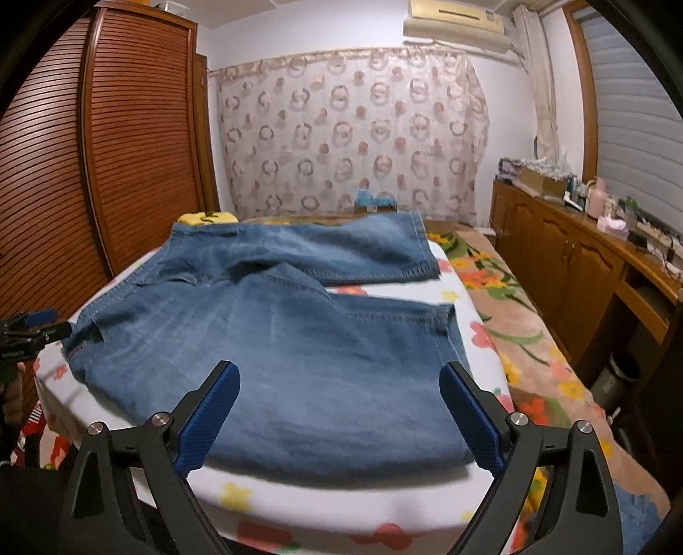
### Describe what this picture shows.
A blue denim garment is spread out in front of a gripper in a bedroom with a slatted wooden wardrobe, a patterned curtain and a long wooden cabinet.

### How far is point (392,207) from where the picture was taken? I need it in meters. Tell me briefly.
Point (392,207) appears at a camera distance of 1.87 m.

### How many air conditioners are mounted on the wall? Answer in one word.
One

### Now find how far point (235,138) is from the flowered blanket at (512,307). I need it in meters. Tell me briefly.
A string stretched from the flowered blanket at (512,307) to point (235,138) would measure 2.34 m.

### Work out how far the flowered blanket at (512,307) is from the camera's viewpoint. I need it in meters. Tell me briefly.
The flowered blanket at (512,307) lies at roughly 0.53 m from the camera.

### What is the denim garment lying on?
It is lying on a white cloth with a colourful print.

